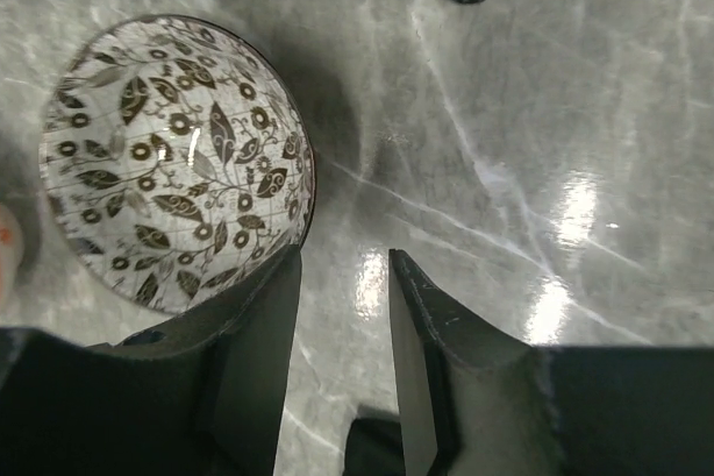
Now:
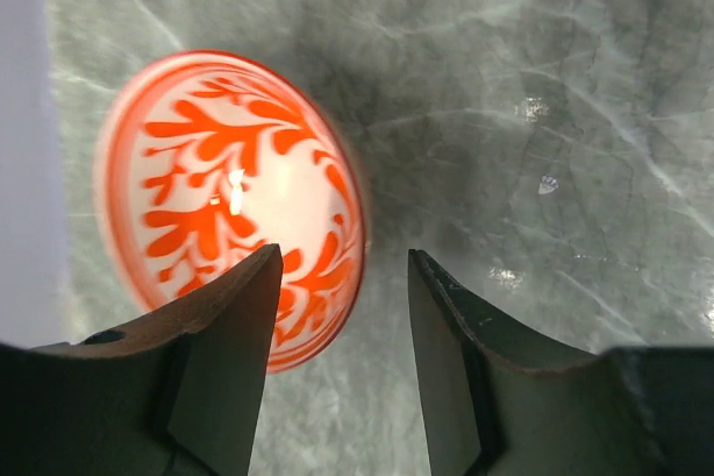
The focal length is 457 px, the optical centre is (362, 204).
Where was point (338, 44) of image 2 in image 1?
[12, 131]
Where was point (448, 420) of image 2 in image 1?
on the gripper
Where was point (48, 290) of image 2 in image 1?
out of view
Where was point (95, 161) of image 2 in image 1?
out of view
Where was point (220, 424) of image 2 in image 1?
on the gripper
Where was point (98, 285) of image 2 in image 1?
out of view
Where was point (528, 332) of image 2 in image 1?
on the gripper
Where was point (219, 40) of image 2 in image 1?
out of view
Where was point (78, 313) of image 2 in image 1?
out of view
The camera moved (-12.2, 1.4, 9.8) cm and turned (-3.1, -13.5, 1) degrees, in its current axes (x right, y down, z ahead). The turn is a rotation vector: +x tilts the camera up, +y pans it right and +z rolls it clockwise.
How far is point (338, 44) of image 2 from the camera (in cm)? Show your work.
In image 1: (12, 131)
Lens distortion: small
Corrected for the turn = (12, 131) rotated by (3.1, 13.5, -1) degrees = (156, 121)
Parallax in x = 156 − 338 = -182 px
Pixels from centre = 156 − 362 = -206 px
Depth = (focal length × move right − pixels from centre × move ahead) / parallax = (457 × (-12.2) − (-206) × 9.8) / (-182) = (-5575.4 − (-2018.8)) / (-182) = -3556.6 / (-182) = 19.5 cm
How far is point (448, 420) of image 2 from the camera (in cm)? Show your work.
In image 1: it moves with the camera, so can't triangulate
Depth ≈ 8.2 cm
